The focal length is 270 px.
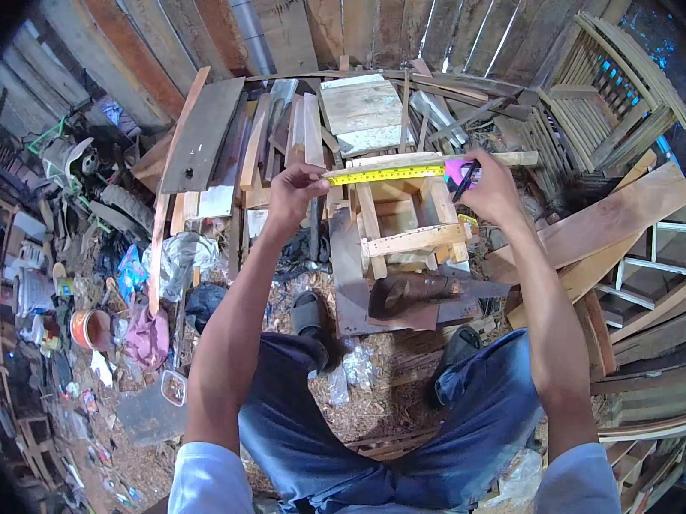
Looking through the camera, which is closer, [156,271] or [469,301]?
[469,301]

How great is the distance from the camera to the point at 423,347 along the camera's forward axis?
2.379 feet

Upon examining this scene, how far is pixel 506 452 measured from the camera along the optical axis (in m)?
0.242

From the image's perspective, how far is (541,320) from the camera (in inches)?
9.05

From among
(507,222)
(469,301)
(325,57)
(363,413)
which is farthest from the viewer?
(325,57)

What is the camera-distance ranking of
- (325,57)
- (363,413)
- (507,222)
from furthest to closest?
(325,57), (363,413), (507,222)

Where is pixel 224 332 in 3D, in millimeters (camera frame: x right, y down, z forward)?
(-134, 85, 270)

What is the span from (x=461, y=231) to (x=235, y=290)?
33.8cm

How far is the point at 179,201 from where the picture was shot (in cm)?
73.6

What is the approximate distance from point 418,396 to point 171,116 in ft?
5.143

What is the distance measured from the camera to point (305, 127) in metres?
0.758

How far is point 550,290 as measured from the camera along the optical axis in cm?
22.6

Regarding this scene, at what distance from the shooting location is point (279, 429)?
0.984ft

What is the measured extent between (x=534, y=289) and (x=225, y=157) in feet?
2.524

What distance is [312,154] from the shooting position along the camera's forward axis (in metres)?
0.721

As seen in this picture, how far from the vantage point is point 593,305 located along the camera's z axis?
1.695ft

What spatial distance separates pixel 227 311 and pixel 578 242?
93.8 centimetres

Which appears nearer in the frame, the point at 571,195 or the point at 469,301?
the point at 469,301

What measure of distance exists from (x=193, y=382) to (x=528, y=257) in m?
0.397

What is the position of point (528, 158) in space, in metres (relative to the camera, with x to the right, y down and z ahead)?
(0.344, -0.186, 0.380)

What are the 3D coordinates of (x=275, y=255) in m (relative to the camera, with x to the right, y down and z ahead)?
(-0.093, -0.002, 0.356)

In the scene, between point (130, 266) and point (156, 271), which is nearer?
point (156, 271)

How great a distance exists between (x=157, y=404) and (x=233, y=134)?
2.940 feet
